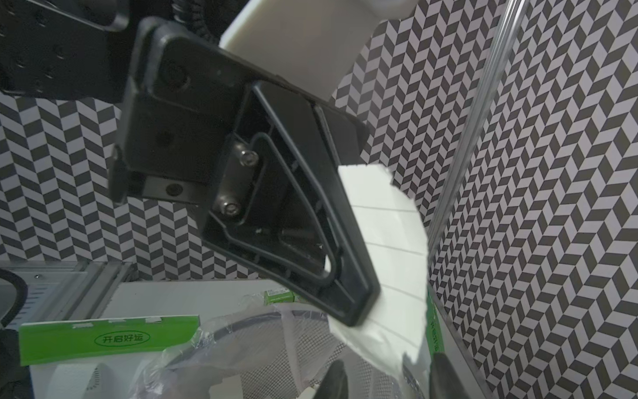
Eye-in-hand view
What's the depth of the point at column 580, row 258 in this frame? 14.9 inches
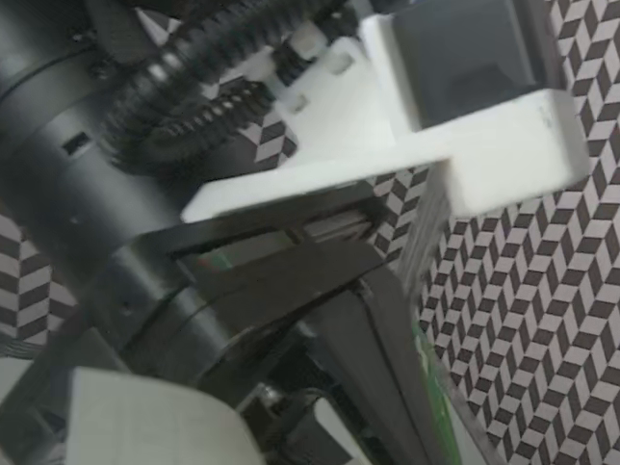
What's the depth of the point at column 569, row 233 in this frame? 24.0 inches
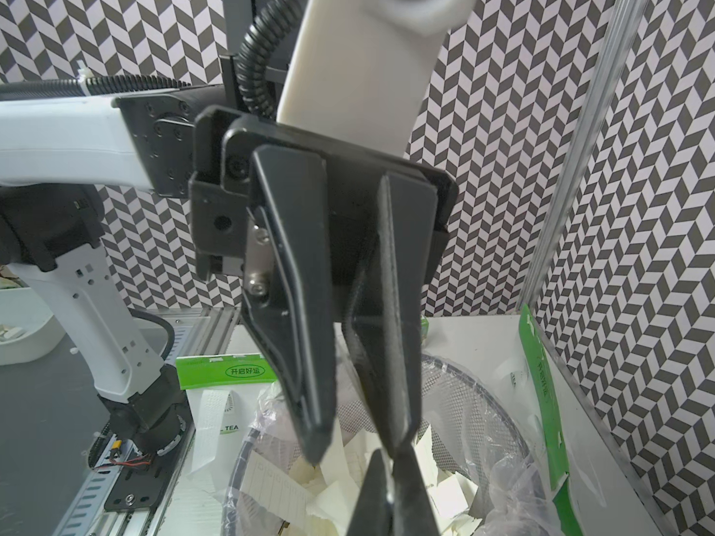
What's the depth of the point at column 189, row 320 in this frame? 29.6 inches
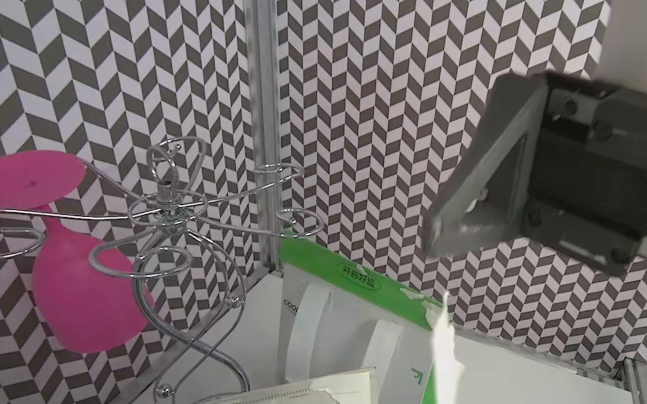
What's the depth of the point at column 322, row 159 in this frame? 30.2 inches
